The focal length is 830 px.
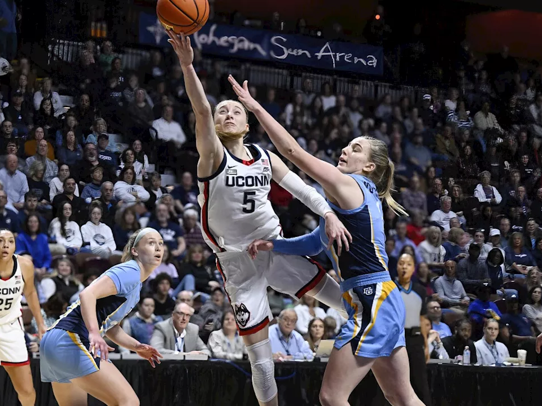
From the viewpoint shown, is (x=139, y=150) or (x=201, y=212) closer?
(x=201, y=212)

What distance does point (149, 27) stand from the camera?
1343 centimetres

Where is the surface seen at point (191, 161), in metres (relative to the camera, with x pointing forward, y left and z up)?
(11.97, 1.14, 0.60)

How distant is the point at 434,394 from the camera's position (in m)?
7.81

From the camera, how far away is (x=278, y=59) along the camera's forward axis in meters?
14.5

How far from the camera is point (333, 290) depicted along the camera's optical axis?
15.8 ft

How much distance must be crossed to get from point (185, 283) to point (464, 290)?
3.89 meters

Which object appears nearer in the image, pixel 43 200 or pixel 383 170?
pixel 383 170

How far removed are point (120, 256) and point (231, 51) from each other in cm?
572

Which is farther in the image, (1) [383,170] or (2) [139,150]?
(2) [139,150]

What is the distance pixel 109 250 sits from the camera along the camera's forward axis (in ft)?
32.1

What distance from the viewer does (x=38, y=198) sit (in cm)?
1016

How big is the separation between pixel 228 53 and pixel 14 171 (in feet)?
16.4

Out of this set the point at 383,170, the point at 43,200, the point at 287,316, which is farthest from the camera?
the point at 43,200

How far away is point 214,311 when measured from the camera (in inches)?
342

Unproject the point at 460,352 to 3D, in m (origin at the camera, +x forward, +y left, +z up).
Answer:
(8.99, -2.07, -1.63)

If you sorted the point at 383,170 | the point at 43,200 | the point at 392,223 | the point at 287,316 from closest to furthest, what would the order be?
the point at 383,170
the point at 287,316
the point at 43,200
the point at 392,223

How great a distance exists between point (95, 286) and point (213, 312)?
14.3 ft

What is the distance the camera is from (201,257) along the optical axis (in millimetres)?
9856

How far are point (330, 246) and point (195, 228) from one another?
6.44 meters

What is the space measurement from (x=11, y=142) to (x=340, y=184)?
7442mm

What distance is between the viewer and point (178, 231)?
10287 millimetres

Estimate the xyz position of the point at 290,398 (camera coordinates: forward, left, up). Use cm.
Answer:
(728, -17, -172)
